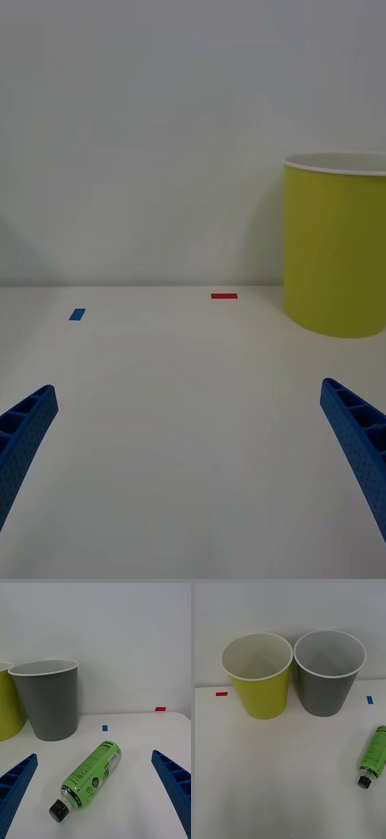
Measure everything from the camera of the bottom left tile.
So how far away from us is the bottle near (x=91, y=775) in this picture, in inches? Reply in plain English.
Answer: From where the picture was taken, the bottle near (x=91, y=775) is about 12.6 in away.
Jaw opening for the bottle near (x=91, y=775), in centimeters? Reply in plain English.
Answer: For the bottle near (x=91, y=775), the width is 6.4 cm.
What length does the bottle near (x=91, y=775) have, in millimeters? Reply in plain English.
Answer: In real life, the bottle near (x=91, y=775) is about 205 mm long.
